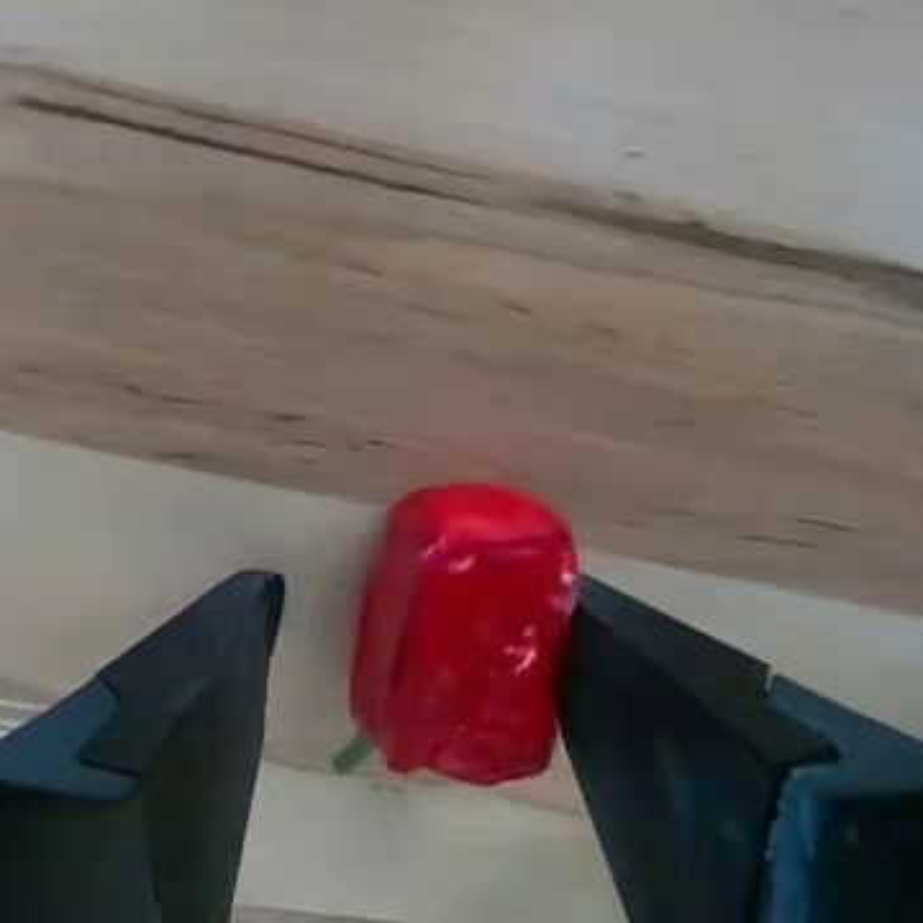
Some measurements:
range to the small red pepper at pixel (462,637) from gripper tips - 1.6 centimeters
